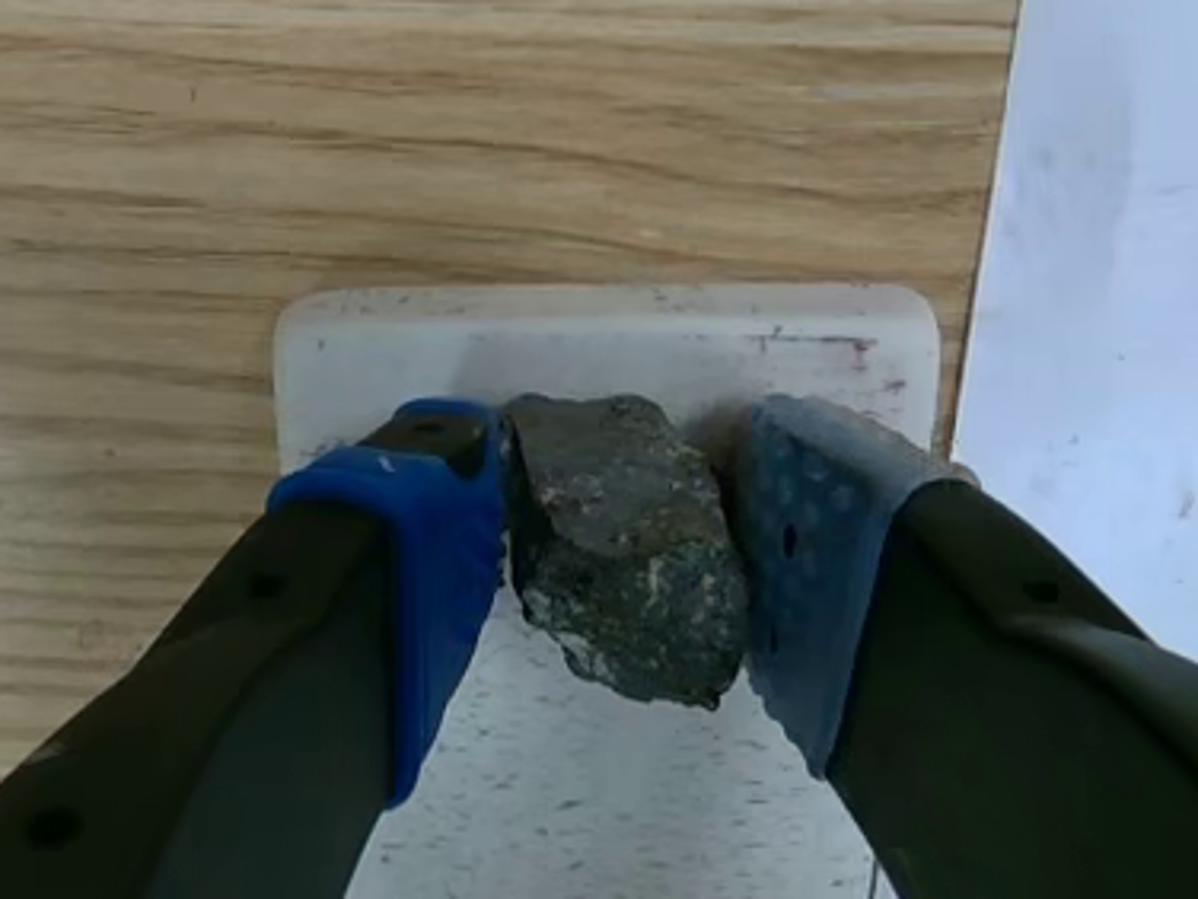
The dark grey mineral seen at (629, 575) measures 2.2 centimetres across.
